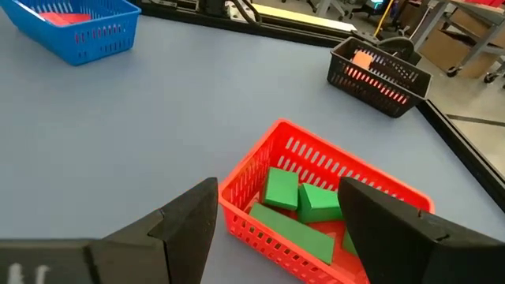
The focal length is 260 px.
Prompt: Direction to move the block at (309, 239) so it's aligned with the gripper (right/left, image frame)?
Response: left

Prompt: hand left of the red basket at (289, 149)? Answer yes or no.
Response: yes

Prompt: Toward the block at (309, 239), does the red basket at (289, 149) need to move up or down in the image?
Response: down

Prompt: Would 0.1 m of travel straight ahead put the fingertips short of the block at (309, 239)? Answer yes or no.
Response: no

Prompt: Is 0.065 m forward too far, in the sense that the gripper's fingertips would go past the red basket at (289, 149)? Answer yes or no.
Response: no

